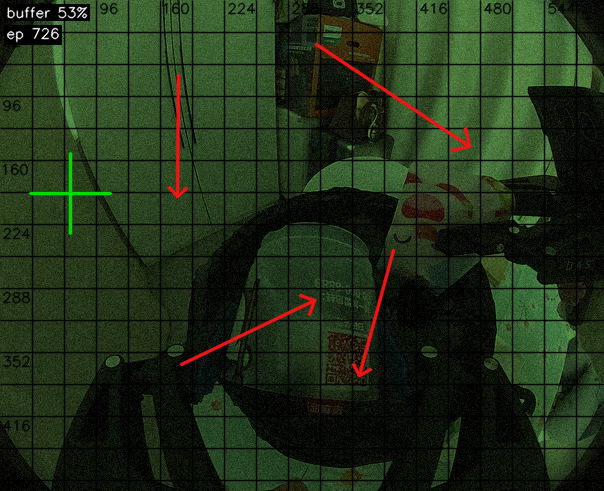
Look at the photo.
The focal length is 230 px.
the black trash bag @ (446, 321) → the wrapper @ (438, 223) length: 125 mm
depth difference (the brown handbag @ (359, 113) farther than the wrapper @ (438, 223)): 764 mm
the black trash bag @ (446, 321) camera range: 189 mm
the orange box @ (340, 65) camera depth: 826 mm
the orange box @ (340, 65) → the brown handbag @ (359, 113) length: 273 mm
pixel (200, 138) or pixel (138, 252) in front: pixel (200, 138)
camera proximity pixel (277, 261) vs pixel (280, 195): pixel (277, 261)
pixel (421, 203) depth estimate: 127 mm
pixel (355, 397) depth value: 73 mm
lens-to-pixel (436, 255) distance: 129 mm
